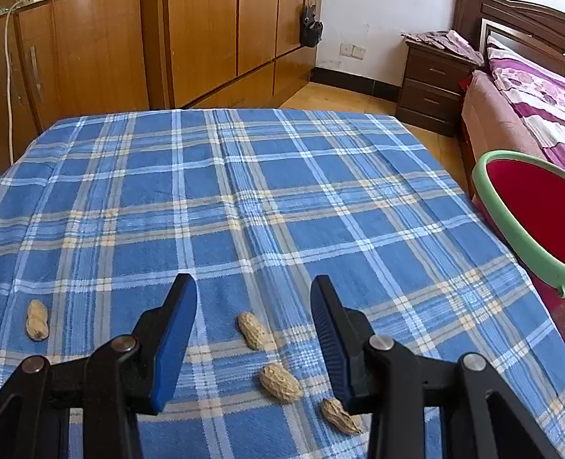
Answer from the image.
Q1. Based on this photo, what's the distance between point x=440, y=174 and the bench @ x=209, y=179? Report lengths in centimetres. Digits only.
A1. 28.8

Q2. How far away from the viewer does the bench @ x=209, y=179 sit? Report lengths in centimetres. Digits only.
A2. 32.3

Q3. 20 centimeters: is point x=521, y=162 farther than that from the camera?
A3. yes

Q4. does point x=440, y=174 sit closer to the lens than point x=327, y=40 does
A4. yes

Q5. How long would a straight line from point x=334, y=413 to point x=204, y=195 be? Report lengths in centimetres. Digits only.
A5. 22.5

